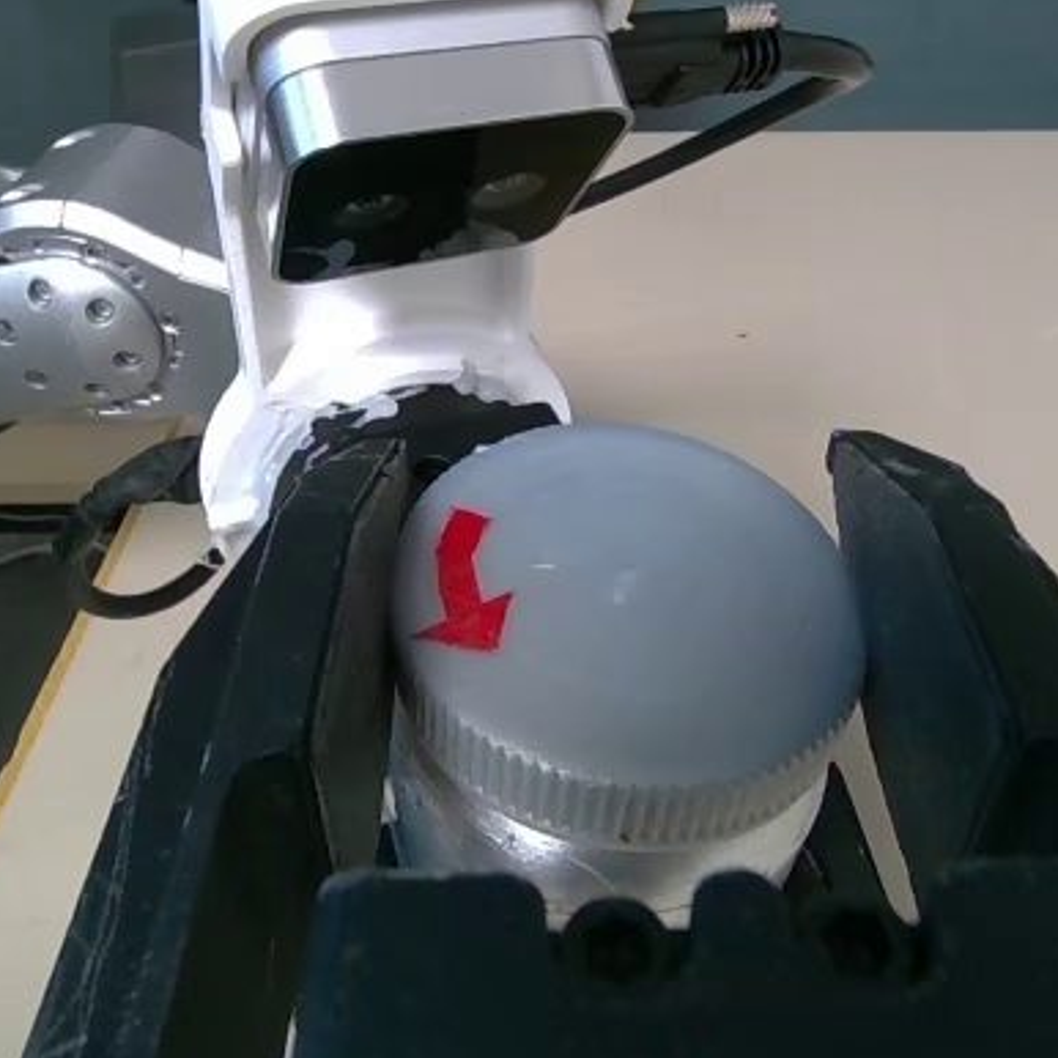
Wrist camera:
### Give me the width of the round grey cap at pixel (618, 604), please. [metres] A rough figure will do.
0.05 metres wide.

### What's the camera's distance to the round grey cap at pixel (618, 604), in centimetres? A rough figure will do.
It's roughly 10 centimetres from the lens.

